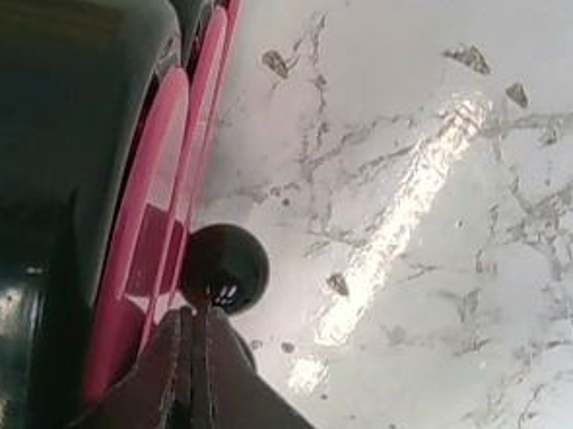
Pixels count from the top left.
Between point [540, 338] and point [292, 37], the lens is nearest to point [292, 37].
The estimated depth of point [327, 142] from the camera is 10 inches.
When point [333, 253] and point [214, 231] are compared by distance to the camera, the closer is point [214, 231].
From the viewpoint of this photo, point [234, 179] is 11 inches away.
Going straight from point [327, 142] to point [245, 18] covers 2 inches.
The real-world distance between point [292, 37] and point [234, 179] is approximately 2 inches.
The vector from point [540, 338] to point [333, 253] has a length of 3 inches.
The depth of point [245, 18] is 10 inches.
